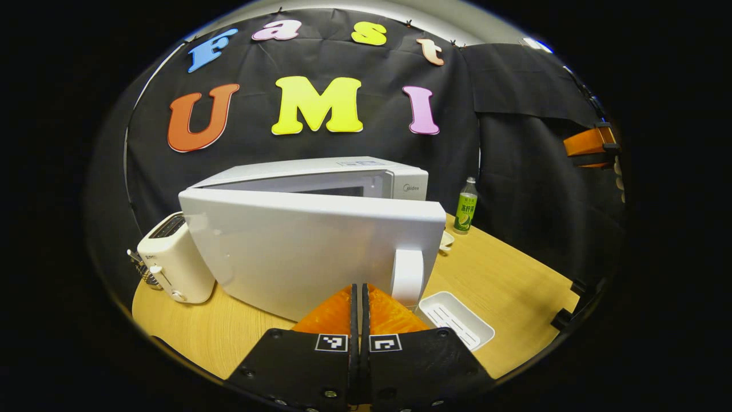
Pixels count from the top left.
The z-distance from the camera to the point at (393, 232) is 12.7cm.
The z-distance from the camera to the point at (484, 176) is 76.2cm.
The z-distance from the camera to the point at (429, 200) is 82.9cm.
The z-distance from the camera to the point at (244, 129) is 45.6cm.
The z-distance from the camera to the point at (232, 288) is 20.6cm.
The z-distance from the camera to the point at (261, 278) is 17.2cm.
